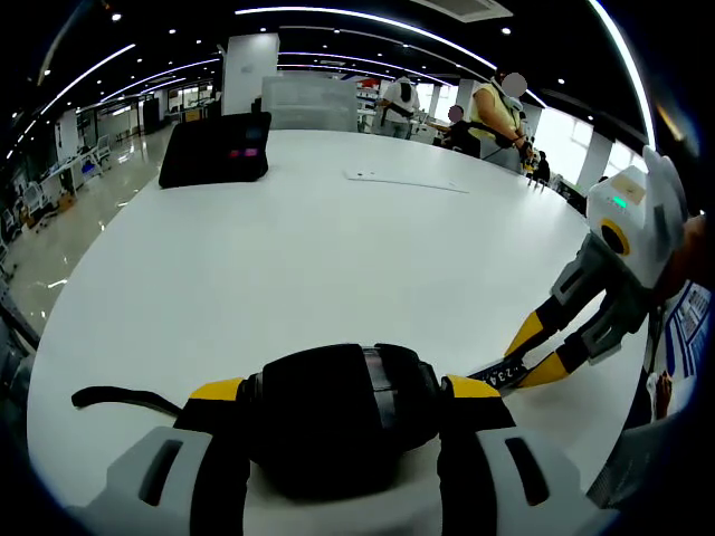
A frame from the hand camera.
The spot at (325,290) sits 8.4 in from the camera.
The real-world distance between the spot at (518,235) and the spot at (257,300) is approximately 18.9 in.
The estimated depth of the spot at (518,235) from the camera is 15.5 in.
